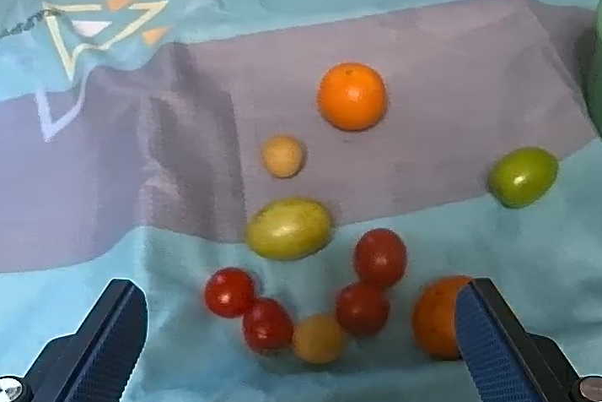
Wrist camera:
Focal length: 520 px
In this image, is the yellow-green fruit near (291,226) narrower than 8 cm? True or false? True
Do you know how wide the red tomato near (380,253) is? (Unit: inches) Around 1.1 in
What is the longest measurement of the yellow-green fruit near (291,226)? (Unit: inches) Around 1.8 in
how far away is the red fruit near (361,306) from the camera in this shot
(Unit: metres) Around 0.246 m
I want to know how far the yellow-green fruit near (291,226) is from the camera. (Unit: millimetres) Around 274 mm
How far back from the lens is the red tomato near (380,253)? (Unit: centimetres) Around 26.3 cm
